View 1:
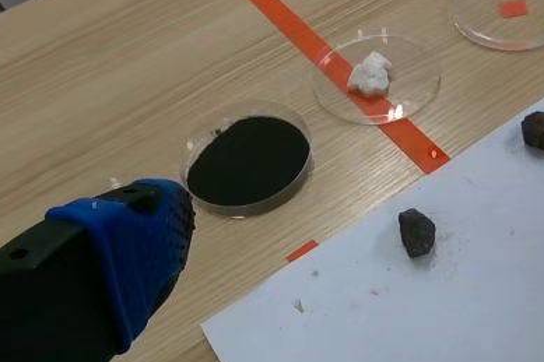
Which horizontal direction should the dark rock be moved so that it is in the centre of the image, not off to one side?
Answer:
left
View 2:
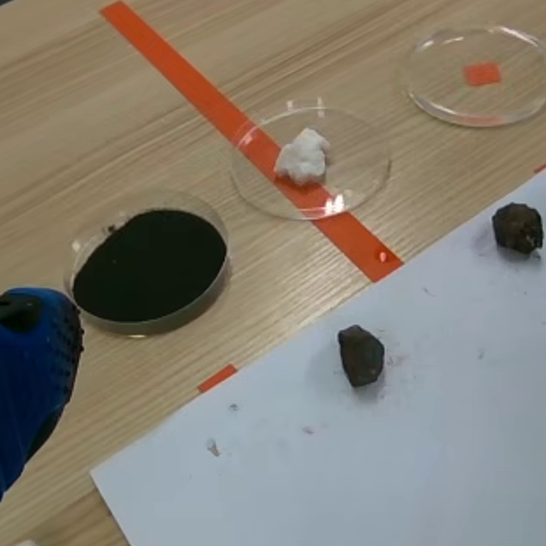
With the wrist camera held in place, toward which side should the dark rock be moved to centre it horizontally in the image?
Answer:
left
